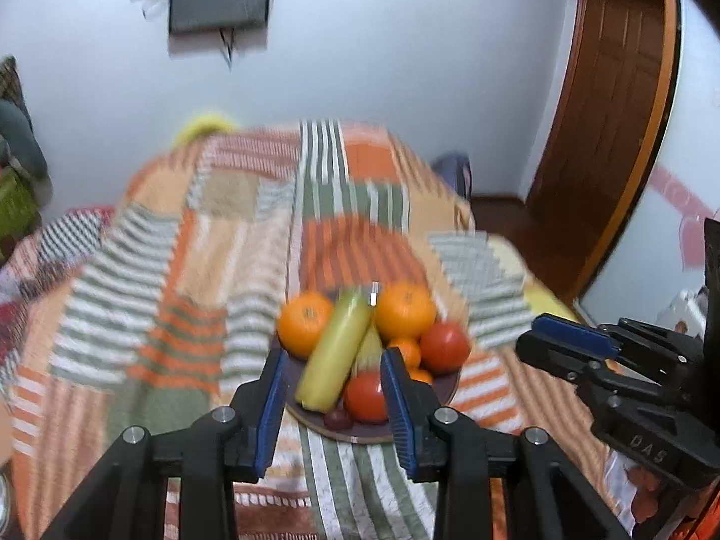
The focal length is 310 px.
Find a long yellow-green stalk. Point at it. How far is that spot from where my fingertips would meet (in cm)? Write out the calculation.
Where the fingertips would meet: at (336, 358), depth ~ 13.1 cm
Long yellow-green stalk: at (333, 351), depth ~ 25.2 cm
Forward = object depth - fingertip depth = 25.2 - 13.1 = 12.1 cm
Right of the fingertips ~ -0.3 cm
Down from the fingertips ~ 2.6 cm
Distance = sqrt(forward**2 + right**2 + down**2) = sqrt(12.1**2 + (-0.3)**2 + 2.6**2) = 12.4 cm
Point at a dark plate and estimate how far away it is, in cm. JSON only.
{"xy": [451, 386], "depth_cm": 26.6}
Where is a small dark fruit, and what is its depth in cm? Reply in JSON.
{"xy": [337, 420], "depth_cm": 23.4}
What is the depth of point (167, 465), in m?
0.060
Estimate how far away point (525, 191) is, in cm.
193.3
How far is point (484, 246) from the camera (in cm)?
48.3
